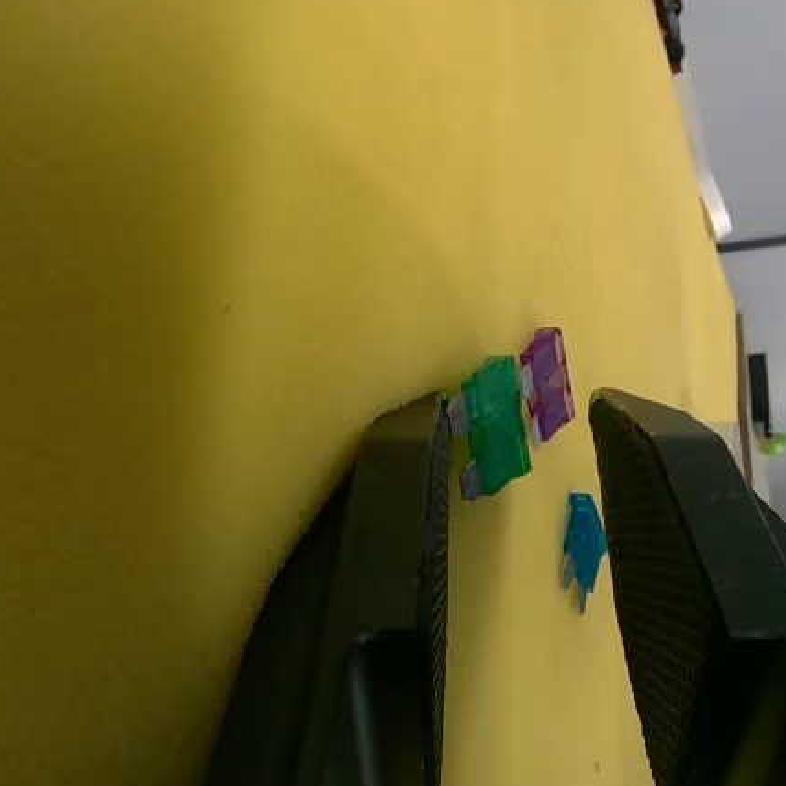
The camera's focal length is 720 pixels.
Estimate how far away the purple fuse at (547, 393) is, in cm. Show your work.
Physical size: about 2.0 cm
Edges: (536, 330), (554, 432)
Size in pixels = sqrt((554 - 536)^2 + (432 - 330)^2) = 104 px
Distance = focal length * physical size / size in pixels = 720 * 2.0 / 104 = 13.8 cm
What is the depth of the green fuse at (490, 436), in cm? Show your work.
Physical size: about 1.8 cm
Edges: (481, 368), (497, 490)
Size in pixels = sqrt((497 - 481)^2 + (490 - 368)^2) = 123 px
Distance = focal length * physical size / size in pixels = 720 * 1.8 / 123 = 10.5 cm
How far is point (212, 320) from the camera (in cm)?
6.6
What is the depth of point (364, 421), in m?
0.086
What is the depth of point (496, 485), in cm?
10.8
